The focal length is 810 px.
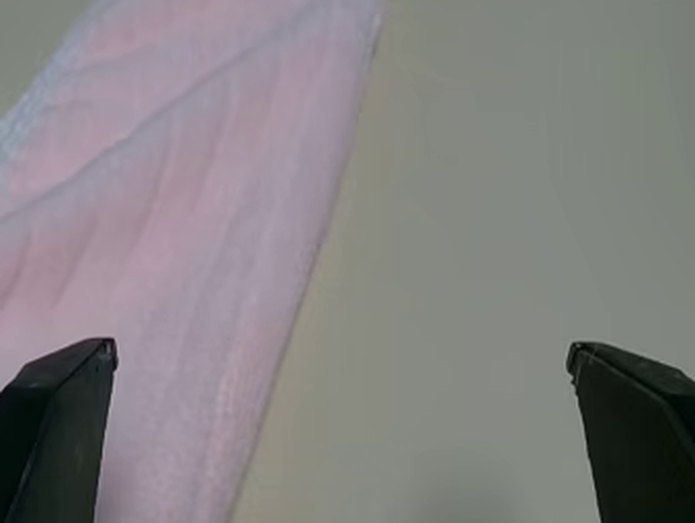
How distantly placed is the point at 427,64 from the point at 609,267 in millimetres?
101

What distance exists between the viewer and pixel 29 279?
0.214 metres

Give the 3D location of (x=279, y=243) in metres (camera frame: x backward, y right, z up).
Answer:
(-0.221, -0.019, 0.005)

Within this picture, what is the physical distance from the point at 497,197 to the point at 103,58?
0.150 metres

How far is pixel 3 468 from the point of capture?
0.081 metres

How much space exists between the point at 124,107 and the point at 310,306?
4.12 inches

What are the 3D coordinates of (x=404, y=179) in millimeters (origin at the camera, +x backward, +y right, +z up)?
(-248, 17, 24)

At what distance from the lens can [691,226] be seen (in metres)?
0.235

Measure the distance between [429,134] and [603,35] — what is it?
0.269ft

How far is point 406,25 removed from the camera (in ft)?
0.985

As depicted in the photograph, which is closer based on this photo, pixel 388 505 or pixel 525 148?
pixel 388 505

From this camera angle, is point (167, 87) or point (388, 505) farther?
point (167, 87)

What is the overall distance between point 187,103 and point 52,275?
0.078m

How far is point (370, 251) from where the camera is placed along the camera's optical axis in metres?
0.228

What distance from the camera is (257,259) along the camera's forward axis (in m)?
0.217

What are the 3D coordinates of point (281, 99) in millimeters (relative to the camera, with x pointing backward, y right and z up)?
(-263, -22, 52)

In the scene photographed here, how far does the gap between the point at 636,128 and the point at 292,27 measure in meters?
0.121

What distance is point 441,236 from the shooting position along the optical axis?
233mm

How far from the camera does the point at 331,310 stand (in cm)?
21.4

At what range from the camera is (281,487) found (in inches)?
7.19

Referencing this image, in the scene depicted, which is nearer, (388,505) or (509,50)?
(388,505)
